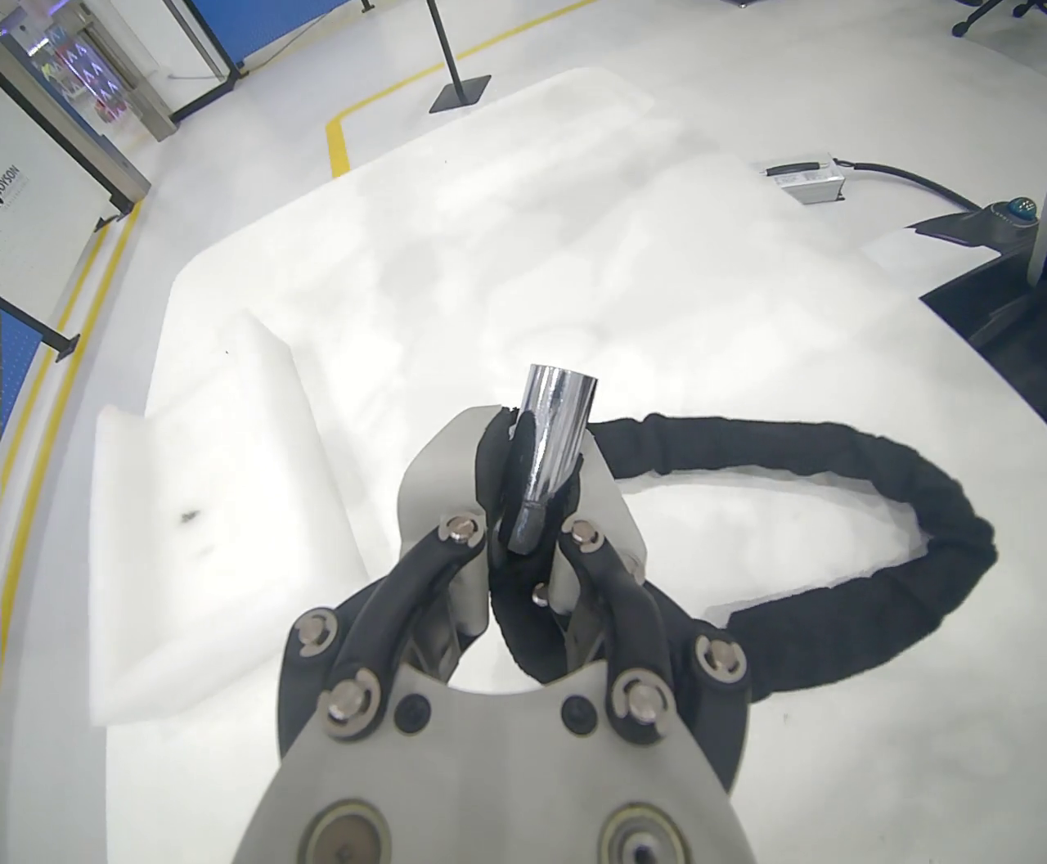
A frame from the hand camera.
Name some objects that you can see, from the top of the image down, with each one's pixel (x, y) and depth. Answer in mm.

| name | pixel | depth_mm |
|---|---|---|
| black stanchion post | [458, 93] | 1892 |
| white power adapter box | [815, 178] | 1007 |
| white foam block | [217, 517] | 275 |

